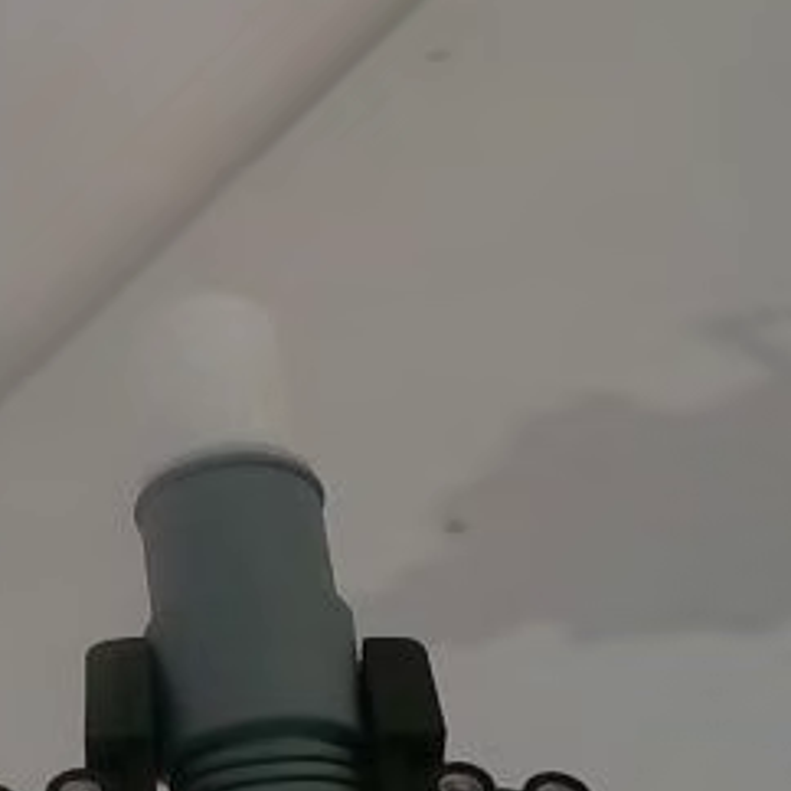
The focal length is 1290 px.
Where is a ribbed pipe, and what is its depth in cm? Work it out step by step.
Pixel: (243, 612)
Opposite edges: (162, 716), (357, 692)
Apparent size = √((357 − 162)² + (716 − 692)²) = 196 px
Real size ≈ 2.4 cm
Depth = focal length × real size ÷ apparent size = 1290 × 2.4 ÷ 196 = 15.8 cm
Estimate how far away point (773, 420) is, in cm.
36.4
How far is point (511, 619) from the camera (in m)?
0.328
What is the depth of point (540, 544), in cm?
34.6
